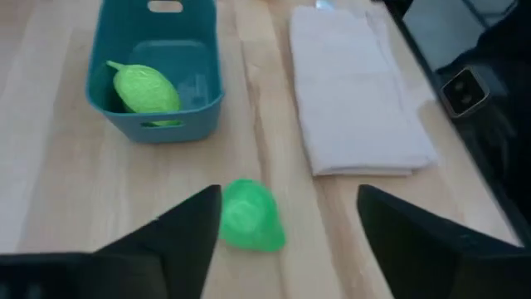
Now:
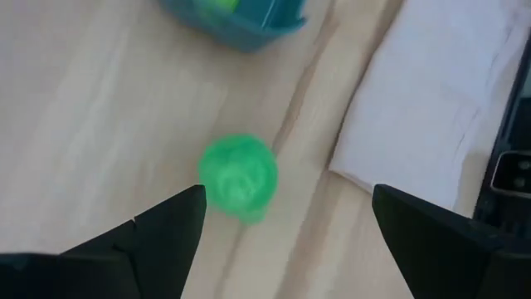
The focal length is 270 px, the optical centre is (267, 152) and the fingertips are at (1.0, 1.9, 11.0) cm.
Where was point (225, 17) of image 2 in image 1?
[174, 115]
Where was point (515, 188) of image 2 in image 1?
[467, 105]
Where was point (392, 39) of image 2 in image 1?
[299, 70]
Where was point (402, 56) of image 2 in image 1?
[313, 76]
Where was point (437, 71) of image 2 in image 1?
[344, 70]
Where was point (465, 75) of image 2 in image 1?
[366, 62]
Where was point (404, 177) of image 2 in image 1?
[378, 147]
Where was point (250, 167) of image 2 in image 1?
[244, 195]
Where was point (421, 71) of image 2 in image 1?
[333, 76]
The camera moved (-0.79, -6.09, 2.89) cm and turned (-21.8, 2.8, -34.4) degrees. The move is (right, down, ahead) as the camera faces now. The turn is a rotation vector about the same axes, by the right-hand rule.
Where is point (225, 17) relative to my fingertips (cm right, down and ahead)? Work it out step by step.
Match in image 1: (174, 115)
Lens distortion: small
Without the rotation = (174, 115) rotated by (21.8, -2.8, 34.4) degrees = (220, -61)
Disparity in y = -61 - 17 = -78 px
Pixels from centre = -61 - 152 = -213 px
Depth = (focal length · move down - pixels from centre · move ahead) / disparity = (270 · (-6.09) - (-213) · 2.89) / (-78) = (-1644.3 - (-615.57)) / (-78) = -1028.73 / (-78) = 13.2 cm
Right of the camera = (x - centre x) · depth / focal length = (225 - 267) · 13.2 / 270 = -2.1 cm
Down from the camera = (y - centre y) · depth / focal length = (17 - 152) · 13.2 / 270 = -6.6 cm
Offset = (right, down, depth) - fingertips = (-2.1, -6.6, 13.2) - (1.0, 1.9, 11.0) = (-3.1, -8.5, 2.2) cm
Between the fingers? no
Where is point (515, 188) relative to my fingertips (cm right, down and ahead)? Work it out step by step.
Match in image 1: (467, 105)
Lens distortion: small
Without the rotation = (467, 105) rotated by (21.8, -2.8, 34.4) degrees = (479, 126)
Disparity in y = 126 - 188 = -62 px
Pixels from centre = 126 - 152 = -26 px
Depth = (focal length · move down - pixels from centre · move ahead) / disparity = (270 · (-6.09) - (-26) · 2.89) / (-62) = (-1644.3 - (-75.14)) / (-62) = -1569.16 / (-62) = 25.3 cm
Right of the camera ≈ 23.6 cm
Down from the camera ≈ 3.4 cm
Offset = (right, down, depth) - fingertips = (23.6, 3.4, 25.3) - (1.0, 1.9, 11.0) = (22.6, 1.5, 14.3) cm
Between the fingers? no
